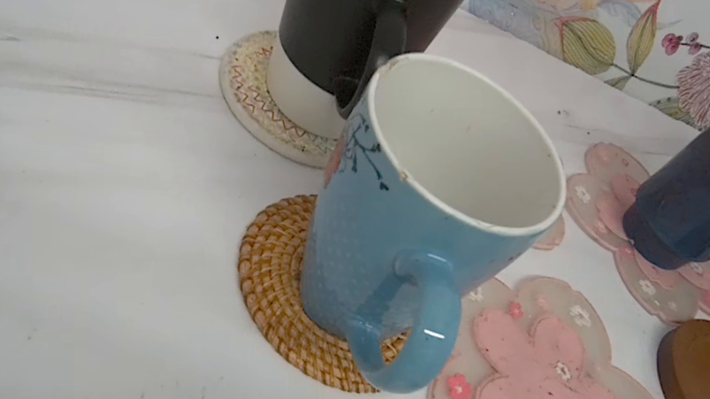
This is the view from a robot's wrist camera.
Input: The light blue cup seen at (407, 247) to the beige woven coaster seen at (271, 247), how far?
[1] 0.10 metres
[2] 0.22 metres
Output: [1]
Input: Width of the light blue cup seen at (407, 247) please.
[1] 0.02 metres
[2] 0.14 metres
[3] 0.07 metres
[4] 0.03 metres
Output: [3]
Input: Quick one: depth of the light blue cup seen at (407, 247)?
[1] 0.21 metres
[2] 0.42 metres
[3] 0.29 metres
Output: [1]
